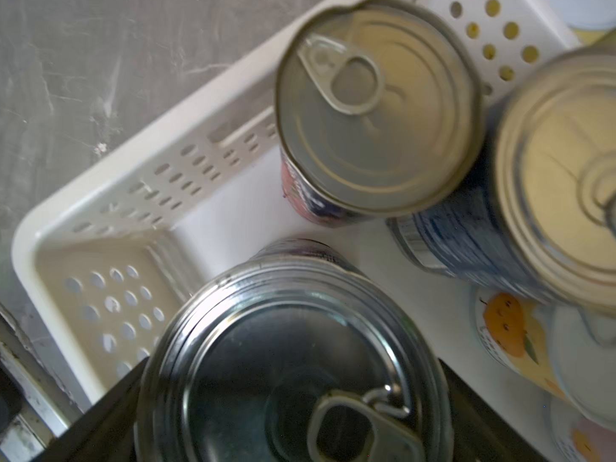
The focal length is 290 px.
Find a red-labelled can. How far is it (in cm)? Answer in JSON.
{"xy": [378, 103], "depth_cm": 10.1}
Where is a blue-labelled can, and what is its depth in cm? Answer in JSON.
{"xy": [593, 182], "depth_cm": 9.8}
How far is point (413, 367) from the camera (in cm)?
7.8
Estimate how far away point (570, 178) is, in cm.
9.7
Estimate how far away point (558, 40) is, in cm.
13.1
